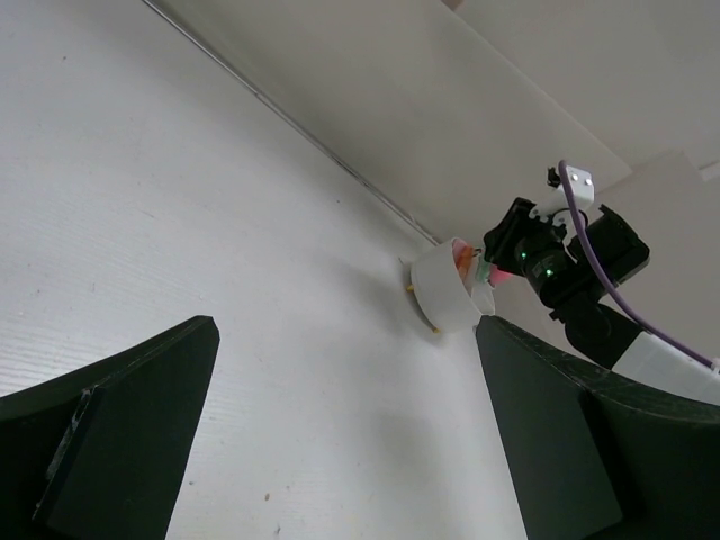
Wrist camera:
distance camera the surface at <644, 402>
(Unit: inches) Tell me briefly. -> The distance between the lens and the surface at <644, 402> is 2.9 in.
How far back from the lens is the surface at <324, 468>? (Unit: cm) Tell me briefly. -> Looking through the camera, the surface at <324, 468> is about 40.9 cm away.
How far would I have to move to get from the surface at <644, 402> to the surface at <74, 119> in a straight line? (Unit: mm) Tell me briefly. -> The real-world distance between the surface at <644, 402> and the surface at <74, 119> is approximately 409 mm.
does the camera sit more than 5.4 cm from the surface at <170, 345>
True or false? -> True.
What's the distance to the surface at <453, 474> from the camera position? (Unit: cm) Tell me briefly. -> Measured from the camera, the surface at <453, 474> is 60.1 cm away.
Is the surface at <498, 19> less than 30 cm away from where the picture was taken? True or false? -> False.
